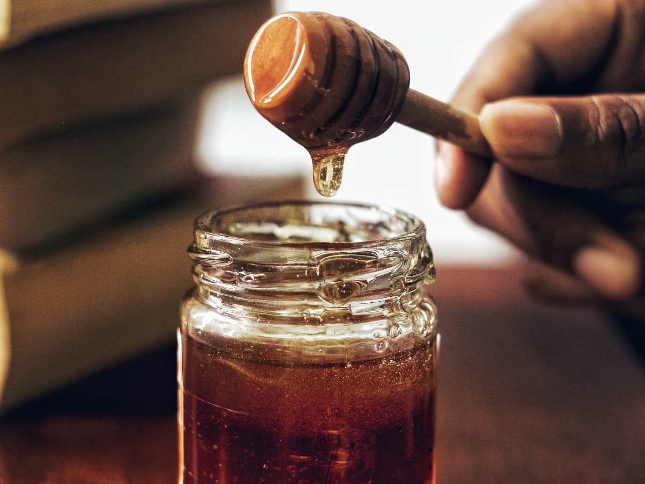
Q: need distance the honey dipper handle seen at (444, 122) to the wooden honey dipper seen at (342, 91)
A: 1.9 inches
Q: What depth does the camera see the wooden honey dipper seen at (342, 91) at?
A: 7.4 inches
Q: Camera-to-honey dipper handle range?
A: 9.0 inches
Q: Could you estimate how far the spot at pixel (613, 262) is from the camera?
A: 12.4 inches
